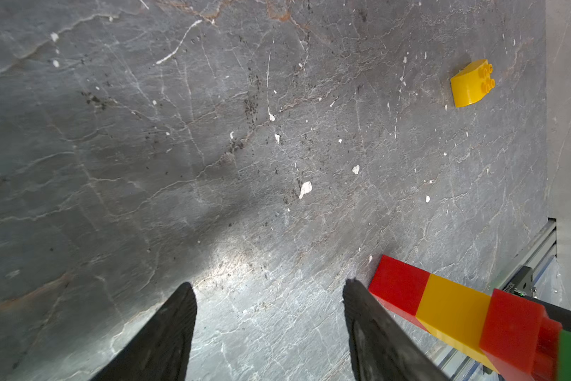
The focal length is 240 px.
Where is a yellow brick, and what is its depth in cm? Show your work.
Position in the image: (453, 308)
Opposite edges: (453, 346), (474, 290)
Size in pixels = sqrt((474 - 453)^2 + (346 - 290)^2) = 60 px
Real size ≈ 3.6 cm
Distance = focal length * real size / size in pixels = 240 * 3.6 / 60 = 14.4 cm
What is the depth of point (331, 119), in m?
0.169
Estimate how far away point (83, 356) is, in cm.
10.0
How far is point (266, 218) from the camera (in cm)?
14.4
